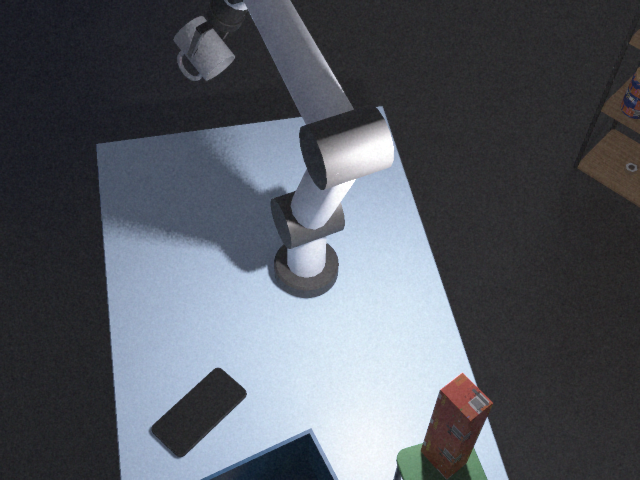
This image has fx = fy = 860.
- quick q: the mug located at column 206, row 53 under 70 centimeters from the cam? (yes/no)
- No
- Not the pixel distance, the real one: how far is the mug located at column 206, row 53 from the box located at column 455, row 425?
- 104 centimeters
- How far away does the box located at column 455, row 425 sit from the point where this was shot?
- 99 centimeters
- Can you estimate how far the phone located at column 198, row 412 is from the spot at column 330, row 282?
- 34 centimeters
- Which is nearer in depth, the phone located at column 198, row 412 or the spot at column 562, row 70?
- The phone located at column 198, row 412
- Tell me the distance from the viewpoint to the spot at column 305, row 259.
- 153 centimeters
